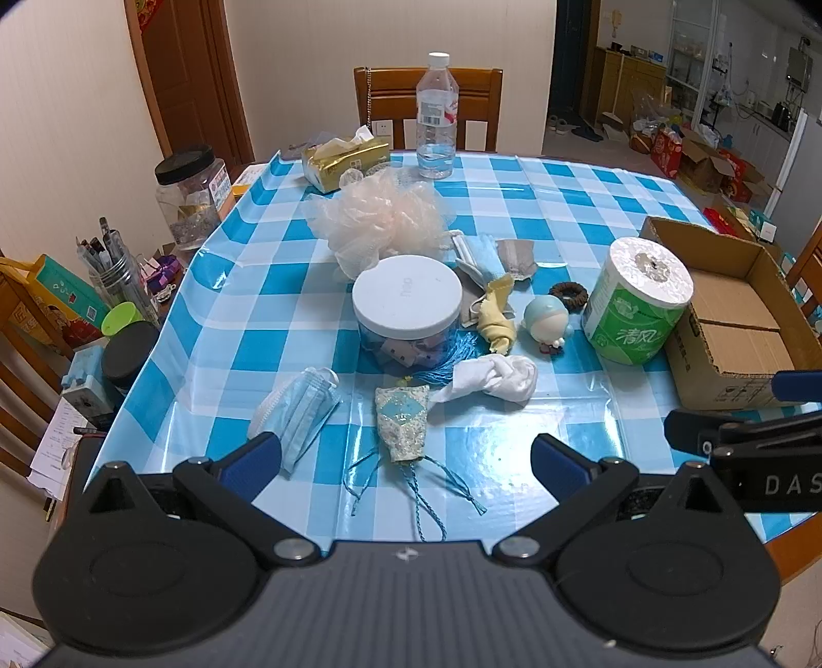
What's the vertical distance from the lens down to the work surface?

It's 303 millimeters up.

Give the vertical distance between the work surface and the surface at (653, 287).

Its height is 100 millimeters.

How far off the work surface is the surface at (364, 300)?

Its height is 69 millimeters.

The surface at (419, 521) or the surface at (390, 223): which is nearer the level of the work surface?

The surface at (419, 521) is lower.

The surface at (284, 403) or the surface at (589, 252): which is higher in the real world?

The surface at (284, 403) is higher.

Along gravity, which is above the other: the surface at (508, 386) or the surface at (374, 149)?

It's the surface at (374, 149).

